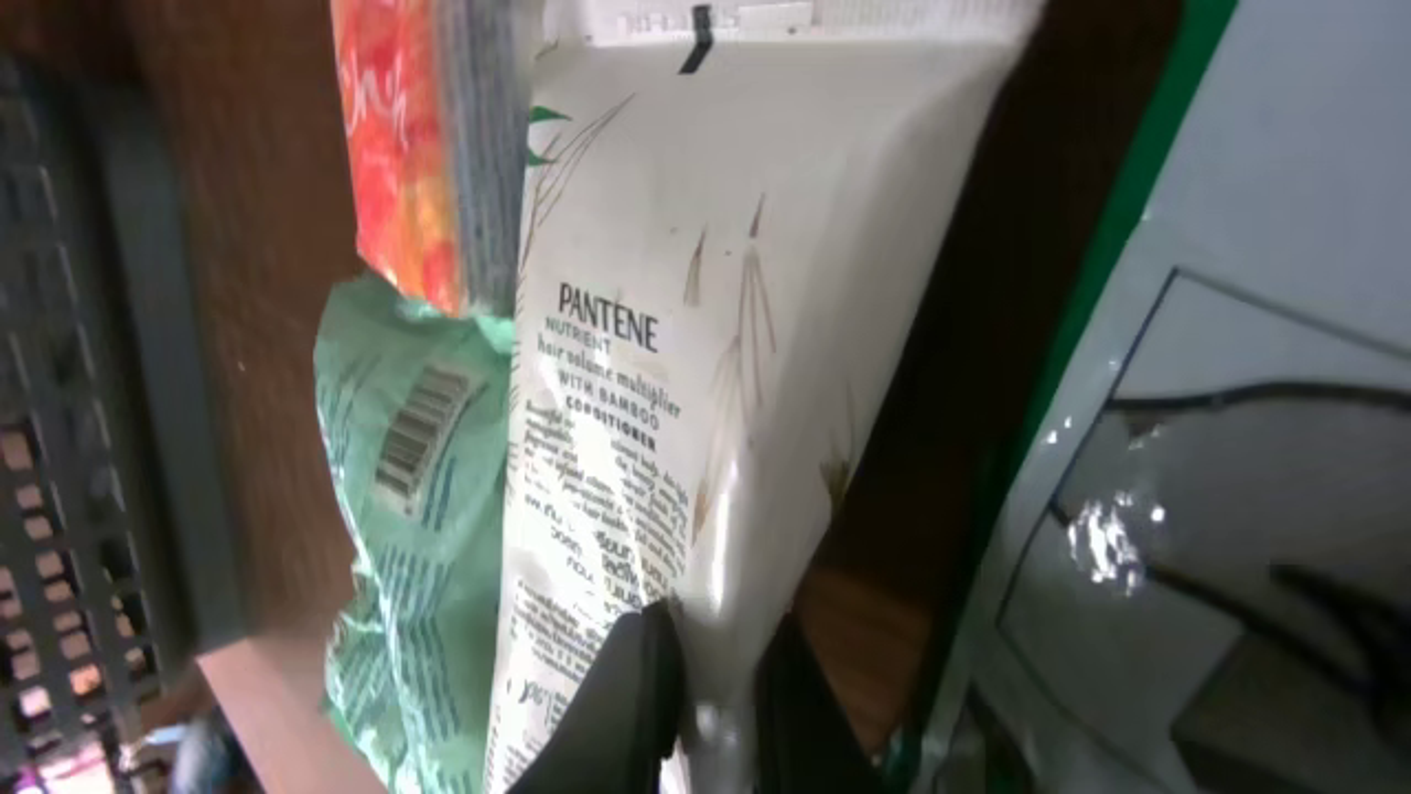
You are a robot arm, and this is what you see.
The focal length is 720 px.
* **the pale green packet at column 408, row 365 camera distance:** 13.8 cm
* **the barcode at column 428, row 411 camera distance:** 13.0 cm
